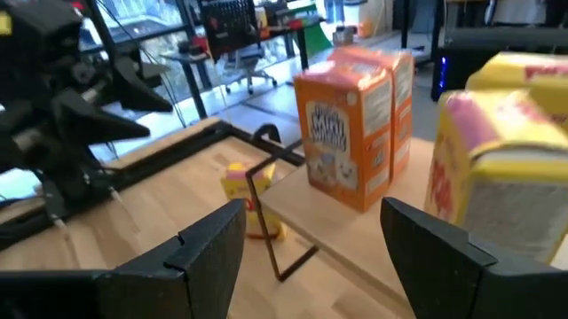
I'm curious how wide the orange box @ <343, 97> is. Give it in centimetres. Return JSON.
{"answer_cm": 7.8}

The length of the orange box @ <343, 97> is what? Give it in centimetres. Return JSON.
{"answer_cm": 12.6}

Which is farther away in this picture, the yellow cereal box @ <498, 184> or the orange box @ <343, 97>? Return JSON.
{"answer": "orange box"}

